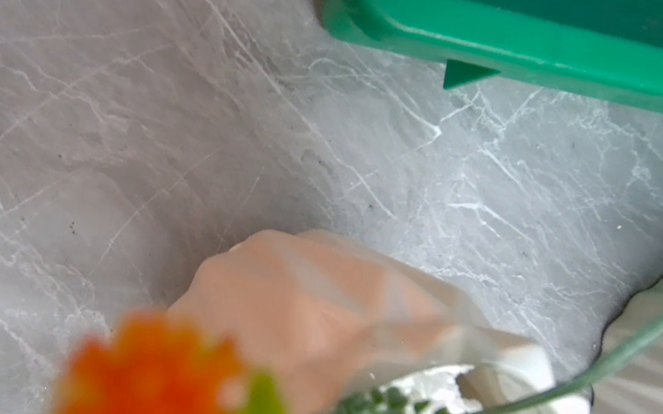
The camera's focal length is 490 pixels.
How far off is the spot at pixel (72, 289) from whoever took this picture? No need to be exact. Roughly 0.16 metres from the viewpoint.
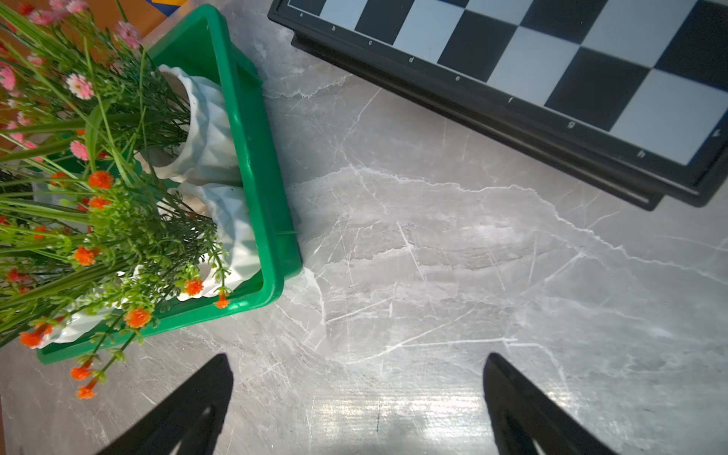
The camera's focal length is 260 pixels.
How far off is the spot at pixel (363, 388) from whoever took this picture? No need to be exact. Roughly 0.23 metres from the viewpoint.
